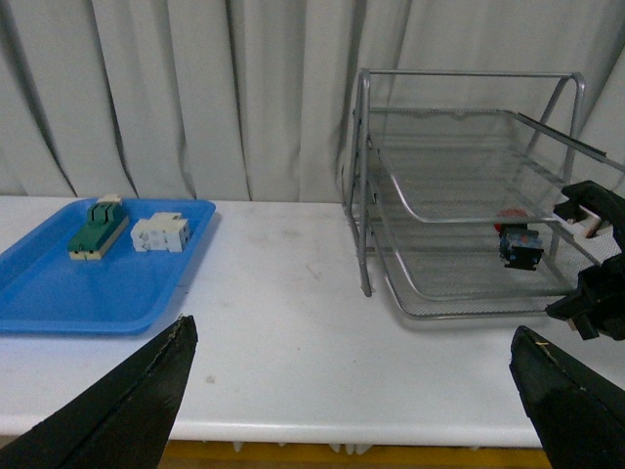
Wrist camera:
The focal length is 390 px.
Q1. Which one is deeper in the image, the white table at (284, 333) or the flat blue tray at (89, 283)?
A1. the flat blue tray

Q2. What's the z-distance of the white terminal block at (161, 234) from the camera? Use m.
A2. 0.567 metres

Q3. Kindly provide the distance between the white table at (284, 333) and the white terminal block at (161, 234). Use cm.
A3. 24.8 centimetres

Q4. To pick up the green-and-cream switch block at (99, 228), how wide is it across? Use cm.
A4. 5.3 centimetres

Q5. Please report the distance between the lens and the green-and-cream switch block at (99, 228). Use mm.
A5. 582 millimetres

